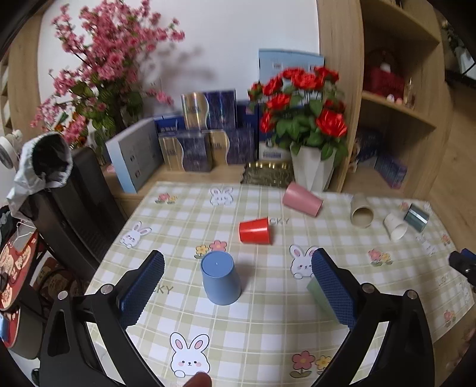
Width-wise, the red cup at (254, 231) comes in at 2.9 in.
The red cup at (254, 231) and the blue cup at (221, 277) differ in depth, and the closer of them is the blue cup.
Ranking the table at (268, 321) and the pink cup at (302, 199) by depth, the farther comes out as the pink cup.
